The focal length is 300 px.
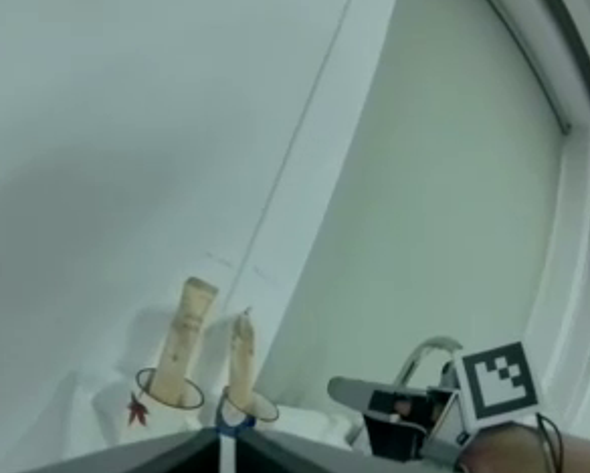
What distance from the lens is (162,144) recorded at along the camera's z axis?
358 mm

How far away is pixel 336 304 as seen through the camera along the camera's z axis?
2.283 feet

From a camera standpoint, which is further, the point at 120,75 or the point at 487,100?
the point at 487,100

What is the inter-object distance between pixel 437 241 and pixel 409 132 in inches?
12.58

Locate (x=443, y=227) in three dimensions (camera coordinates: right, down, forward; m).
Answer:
(0.445, -0.034, 0.908)

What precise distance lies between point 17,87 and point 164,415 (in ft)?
1.368

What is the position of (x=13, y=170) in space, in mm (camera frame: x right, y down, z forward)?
(-321, -91, 264)

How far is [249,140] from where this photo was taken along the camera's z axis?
1.373 ft

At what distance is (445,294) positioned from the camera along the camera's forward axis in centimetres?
93.8

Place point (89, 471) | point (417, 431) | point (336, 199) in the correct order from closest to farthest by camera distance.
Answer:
point (89, 471) < point (417, 431) < point (336, 199)

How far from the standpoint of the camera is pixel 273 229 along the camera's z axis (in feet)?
1.445

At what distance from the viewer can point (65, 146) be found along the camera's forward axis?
297 millimetres

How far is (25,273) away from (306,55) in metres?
0.507

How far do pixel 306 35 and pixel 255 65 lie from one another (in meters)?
0.116

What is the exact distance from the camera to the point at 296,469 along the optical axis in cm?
7.0

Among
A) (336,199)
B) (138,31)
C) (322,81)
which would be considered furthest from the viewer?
(336,199)

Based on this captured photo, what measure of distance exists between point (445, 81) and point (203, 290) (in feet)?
3.233

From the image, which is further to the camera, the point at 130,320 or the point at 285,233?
the point at 285,233

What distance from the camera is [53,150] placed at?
28.9 cm

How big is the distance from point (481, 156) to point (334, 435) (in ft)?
3.341

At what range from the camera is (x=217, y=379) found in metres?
0.400

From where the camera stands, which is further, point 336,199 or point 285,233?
point 336,199

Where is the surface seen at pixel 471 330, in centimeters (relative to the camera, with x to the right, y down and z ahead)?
(67.1, 32.8, 106.6)
